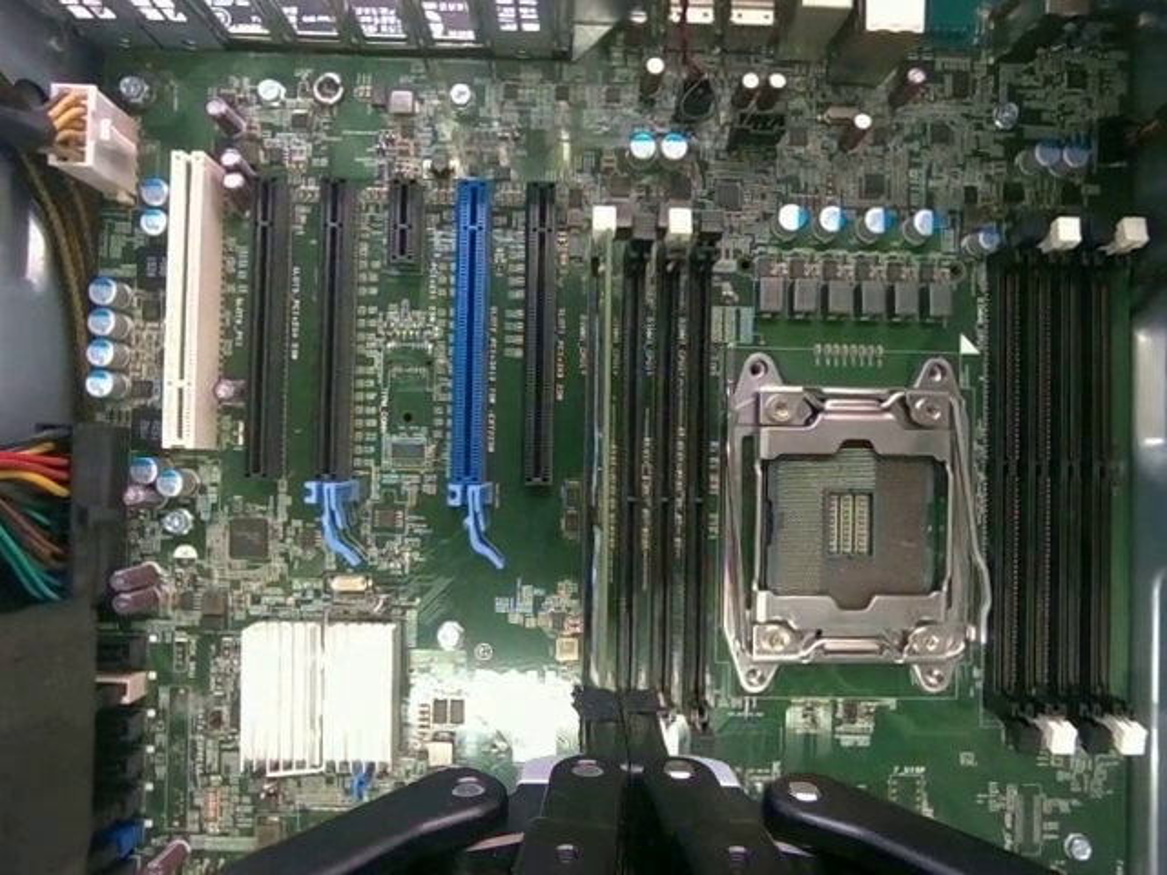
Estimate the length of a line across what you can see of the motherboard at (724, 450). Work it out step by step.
True size: about 30.9 cm
Endpoints: (134, 450), (1124, 450)
Size in the image = 1124 - 134 = 990 px
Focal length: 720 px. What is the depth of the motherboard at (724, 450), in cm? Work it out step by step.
Depth = focal length * true size / size in the image = 720 * 30.9 / 990 = 22.5 cm
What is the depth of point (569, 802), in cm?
9.0
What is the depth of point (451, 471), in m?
0.213
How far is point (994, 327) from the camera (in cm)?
22.5
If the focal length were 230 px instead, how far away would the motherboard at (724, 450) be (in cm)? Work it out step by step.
Depth = focal length * true size / size in the image = 230 * 30.9 / 990 = 7.2 cm
